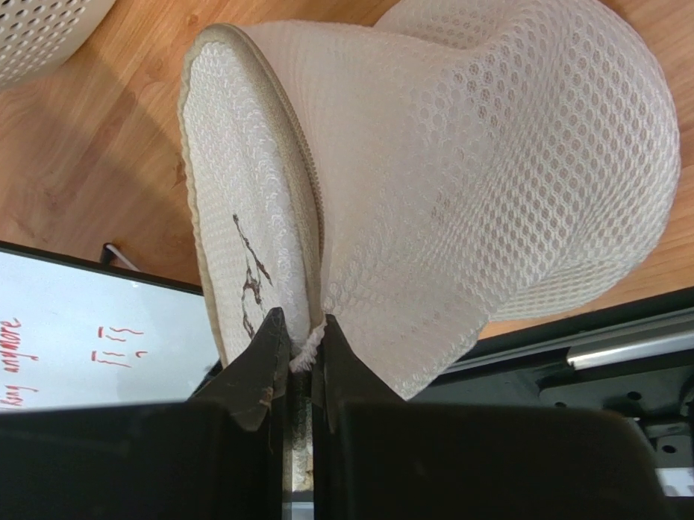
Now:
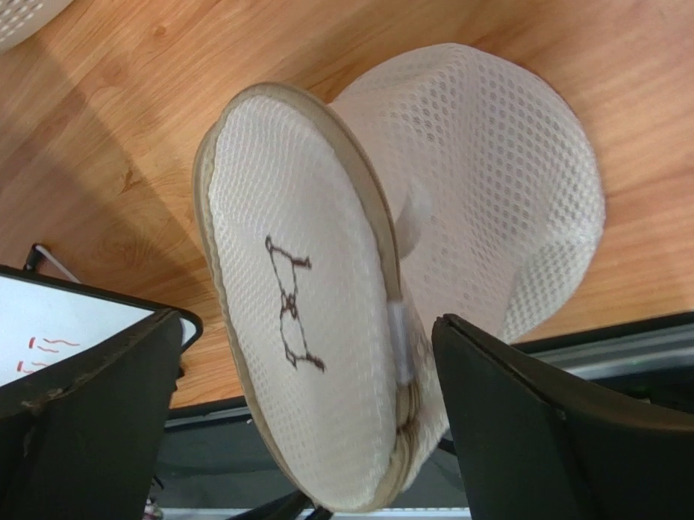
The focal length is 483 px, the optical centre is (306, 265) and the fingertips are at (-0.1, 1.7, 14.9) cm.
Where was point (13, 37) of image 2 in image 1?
[66, 45]
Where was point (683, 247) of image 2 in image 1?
out of view
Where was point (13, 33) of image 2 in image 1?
[64, 40]
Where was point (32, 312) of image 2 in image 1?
[97, 301]
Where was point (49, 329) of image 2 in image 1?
[114, 318]
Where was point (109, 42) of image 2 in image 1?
[150, 39]
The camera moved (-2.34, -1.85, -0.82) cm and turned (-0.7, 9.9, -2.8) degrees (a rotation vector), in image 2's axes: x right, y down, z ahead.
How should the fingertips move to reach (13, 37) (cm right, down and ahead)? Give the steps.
In image 1: (66, 45)
Lens distortion: small
With the camera's turn undone = (66, 45) rotated by (0.7, -9.9, 2.8) degrees = (-38, -2)
Parallax in x = -38 - 13 = -51 px
Pixels from centre = -38 - 306 = -344 px
Depth = (focal length × move right - pixels from centre × move ahead) / parallax = (483 × (-2.34) - (-344) × (-0.82)) / (-51) = (-1130.22 - 282.08) / (-51) = -1412.3 / (-51) = 27.7 cm
Right of the camera ≈ -17.1 cm
Down from the camera ≈ -13.2 cm
Offset = (right, down, depth) - fingertips = (-17.1, -13.2, 27.7) - (-0.1, 1.7, 14.9) = (-17.0, -14.9, 12.8) cm
Is that point where the fingertips would close? no
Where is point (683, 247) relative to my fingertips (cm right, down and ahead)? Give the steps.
In image 1: out of view, so can't triangulate
Depth ≈ 22.6 cm
Right of the camera ≈ 17.9 cm
Down from the camera ≈ -0.9 cm
Offset = (right, down, depth) - fingertips = (17.9, -0.9, 22.6) - (-0.1, 1.7, 14.9) = (18.0, -2.6, 7.7) cm
Is that point where the fingertips would close? no
